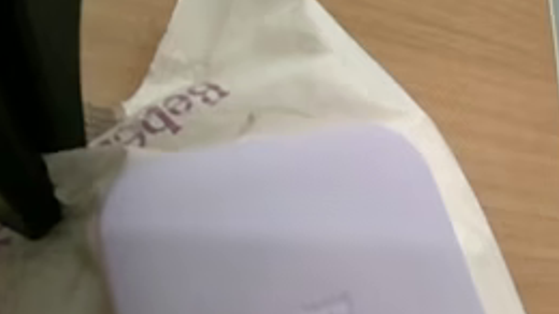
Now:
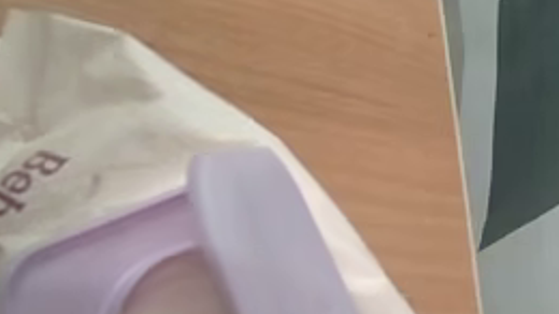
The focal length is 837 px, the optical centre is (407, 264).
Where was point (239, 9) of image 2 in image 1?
out of view
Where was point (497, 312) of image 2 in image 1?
out of view
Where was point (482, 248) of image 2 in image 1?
out of view
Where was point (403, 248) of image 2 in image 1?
[505, 184]
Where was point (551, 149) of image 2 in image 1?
out of view
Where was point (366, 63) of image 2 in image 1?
out of view
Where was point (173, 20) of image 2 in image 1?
out of view
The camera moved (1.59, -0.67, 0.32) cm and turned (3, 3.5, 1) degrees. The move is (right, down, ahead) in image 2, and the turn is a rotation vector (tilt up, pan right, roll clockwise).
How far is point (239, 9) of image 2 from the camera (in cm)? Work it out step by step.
Same point in image 1: out of view, so can't triangulate
Depth by eye ≈ 25.3 cm
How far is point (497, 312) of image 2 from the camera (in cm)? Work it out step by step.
Same point in image 1: out of view, so can't triangulate
Depth by eye ≈ 31.6 cm
